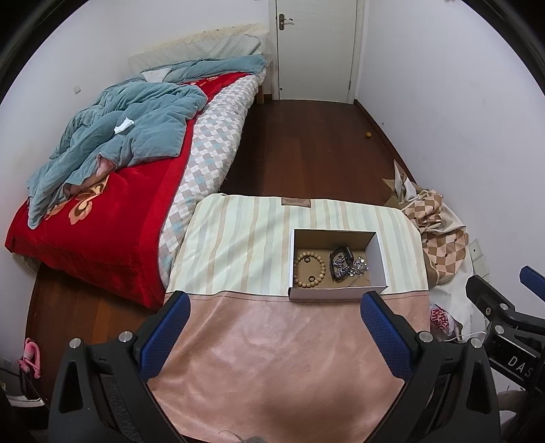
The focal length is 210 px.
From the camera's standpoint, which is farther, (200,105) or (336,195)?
(336,195)

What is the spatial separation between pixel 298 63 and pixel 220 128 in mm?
1679

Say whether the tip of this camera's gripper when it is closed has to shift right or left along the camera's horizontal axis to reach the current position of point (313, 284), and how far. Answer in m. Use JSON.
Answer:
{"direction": "right", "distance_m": 0.080}

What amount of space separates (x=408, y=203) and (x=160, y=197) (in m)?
0.986

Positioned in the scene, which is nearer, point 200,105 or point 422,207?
point 422,207

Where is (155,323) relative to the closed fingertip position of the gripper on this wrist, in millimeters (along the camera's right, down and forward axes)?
(-54, 7, -53)

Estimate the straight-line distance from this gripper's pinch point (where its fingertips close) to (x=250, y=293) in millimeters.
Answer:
295

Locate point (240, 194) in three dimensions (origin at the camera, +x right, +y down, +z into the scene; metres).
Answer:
(-0.194, -0.219, 1.207)

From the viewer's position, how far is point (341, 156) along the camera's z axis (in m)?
1.415

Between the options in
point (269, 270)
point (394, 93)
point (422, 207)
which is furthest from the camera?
point (394, 93)

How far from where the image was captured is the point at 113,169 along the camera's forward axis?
1.956 feet

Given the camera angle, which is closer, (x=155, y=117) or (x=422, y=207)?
(x=155, y=117)

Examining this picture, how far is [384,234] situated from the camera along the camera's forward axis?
479mm

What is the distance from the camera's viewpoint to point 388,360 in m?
0.073

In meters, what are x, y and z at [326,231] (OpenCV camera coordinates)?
(0.105, 0.000, 0.410)

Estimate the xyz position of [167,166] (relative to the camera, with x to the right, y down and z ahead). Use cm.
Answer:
(-33.7, -20.7, 58.0)

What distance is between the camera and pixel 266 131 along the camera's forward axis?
5.316ft

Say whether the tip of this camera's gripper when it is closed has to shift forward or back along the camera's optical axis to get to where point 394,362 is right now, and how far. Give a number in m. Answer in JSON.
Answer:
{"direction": "back", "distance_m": 0.063}

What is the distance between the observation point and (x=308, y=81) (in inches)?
73.01

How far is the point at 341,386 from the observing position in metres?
0.295

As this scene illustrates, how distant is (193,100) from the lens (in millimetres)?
743

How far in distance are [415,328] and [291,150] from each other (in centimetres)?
138.8

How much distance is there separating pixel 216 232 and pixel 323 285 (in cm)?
27.4

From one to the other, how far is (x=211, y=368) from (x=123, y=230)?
39.3 centimetres

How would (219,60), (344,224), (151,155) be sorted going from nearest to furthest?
(344,224) → (151,155) → (219,60)

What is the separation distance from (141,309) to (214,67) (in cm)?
182.3

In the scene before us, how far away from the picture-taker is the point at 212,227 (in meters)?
0.501
